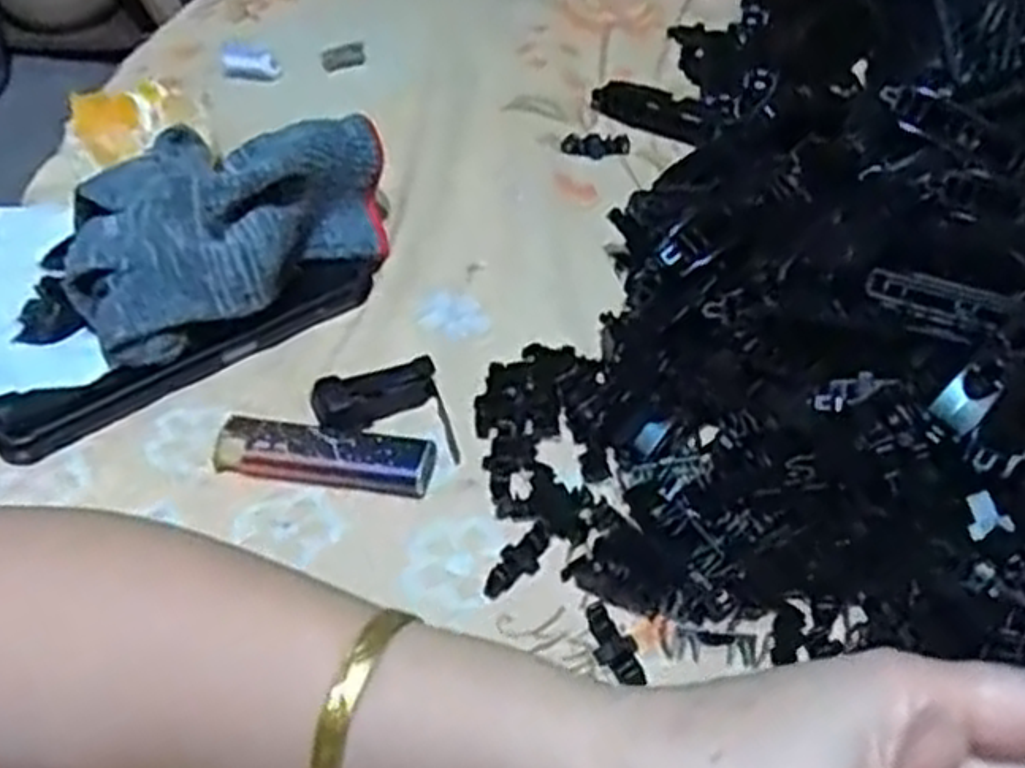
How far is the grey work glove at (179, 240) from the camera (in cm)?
44.5
